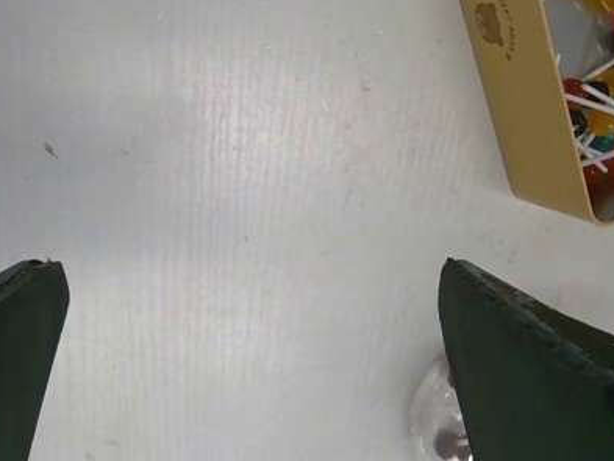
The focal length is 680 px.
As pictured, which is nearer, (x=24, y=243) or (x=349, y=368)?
(x=24, y=243)

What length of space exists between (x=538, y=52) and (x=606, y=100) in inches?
2.83

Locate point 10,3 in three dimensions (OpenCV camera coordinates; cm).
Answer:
(-10.8, -8.2, 23.4)

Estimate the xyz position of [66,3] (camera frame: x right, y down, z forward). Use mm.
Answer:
(-89, -84, 241)

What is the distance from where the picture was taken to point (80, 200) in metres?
0.261

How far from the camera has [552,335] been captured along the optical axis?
0.333ft

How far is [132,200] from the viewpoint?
0.269 metres

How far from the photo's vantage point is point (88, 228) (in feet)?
0.870

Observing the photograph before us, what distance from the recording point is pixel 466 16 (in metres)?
0.303

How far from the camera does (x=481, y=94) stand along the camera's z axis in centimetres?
31.8

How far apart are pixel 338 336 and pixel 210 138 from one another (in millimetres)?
113

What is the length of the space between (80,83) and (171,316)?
10.4 centimetres

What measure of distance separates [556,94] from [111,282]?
194mm

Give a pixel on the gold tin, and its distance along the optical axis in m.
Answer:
[506,46], 0.287 m

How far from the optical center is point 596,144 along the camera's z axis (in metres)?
0.332

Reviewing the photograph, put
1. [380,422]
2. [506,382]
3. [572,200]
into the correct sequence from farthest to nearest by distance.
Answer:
[380,422], [572,200], [506,382]

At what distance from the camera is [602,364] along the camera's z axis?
90 millimetres

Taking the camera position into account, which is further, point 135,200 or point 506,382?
point 135,200
